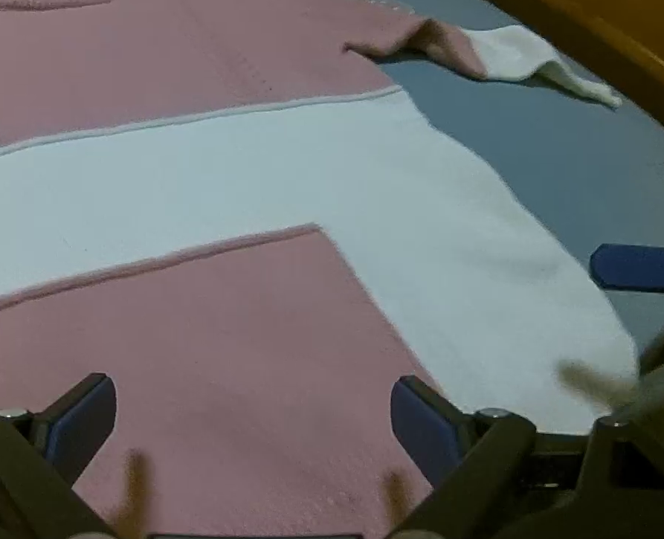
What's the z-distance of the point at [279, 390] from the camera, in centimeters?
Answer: 20.6
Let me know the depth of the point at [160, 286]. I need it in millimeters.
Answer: 223
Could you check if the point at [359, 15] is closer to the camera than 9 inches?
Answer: Nope
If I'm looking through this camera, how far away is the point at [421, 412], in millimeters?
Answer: 125
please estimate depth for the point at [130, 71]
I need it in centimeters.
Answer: 33.0
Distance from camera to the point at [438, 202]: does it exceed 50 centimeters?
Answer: Nope
